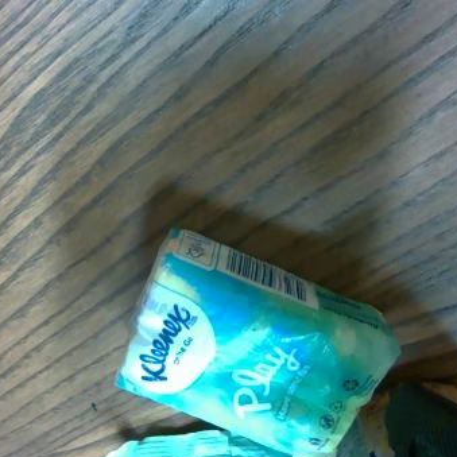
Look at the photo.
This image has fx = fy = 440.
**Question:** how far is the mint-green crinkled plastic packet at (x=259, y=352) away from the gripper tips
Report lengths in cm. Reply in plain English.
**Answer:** Straight-line range from the fingertips to the mint-green crinkled plastic packet at (x=259, y=352): 4.0 centimeters.

